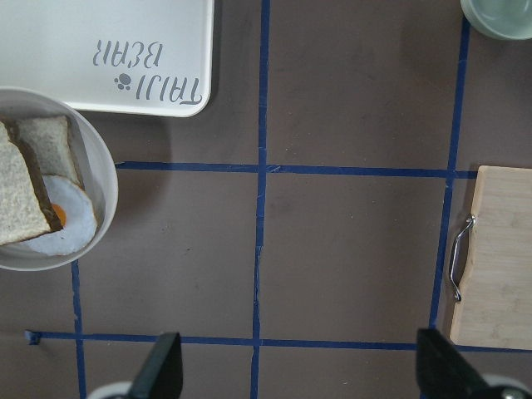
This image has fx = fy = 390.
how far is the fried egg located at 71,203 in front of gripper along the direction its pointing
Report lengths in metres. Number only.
0.276
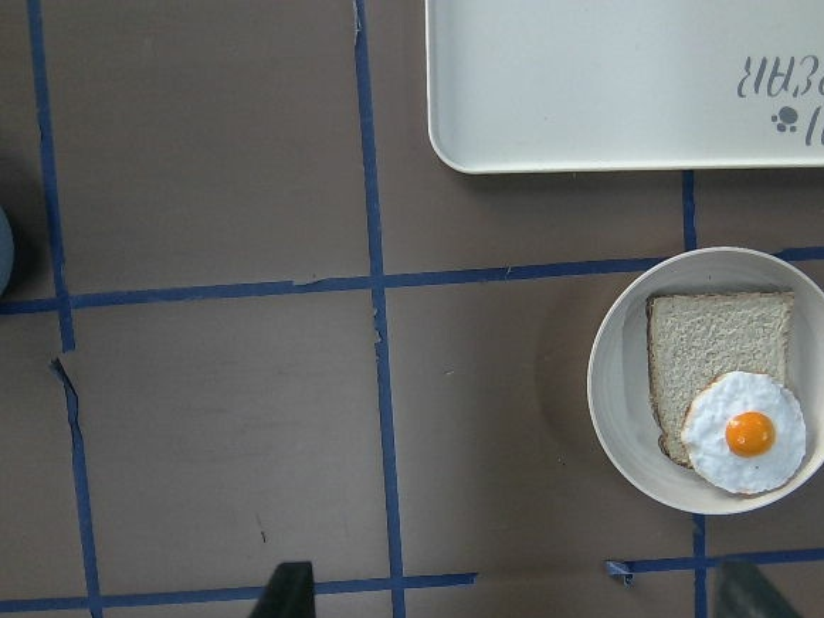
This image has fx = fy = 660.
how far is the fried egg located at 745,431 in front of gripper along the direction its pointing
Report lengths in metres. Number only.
0.320
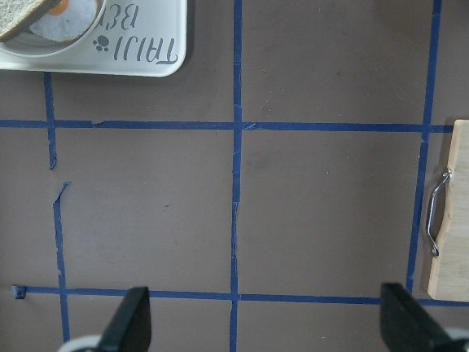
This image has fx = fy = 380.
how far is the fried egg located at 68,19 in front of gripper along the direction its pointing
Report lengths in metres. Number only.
0.320
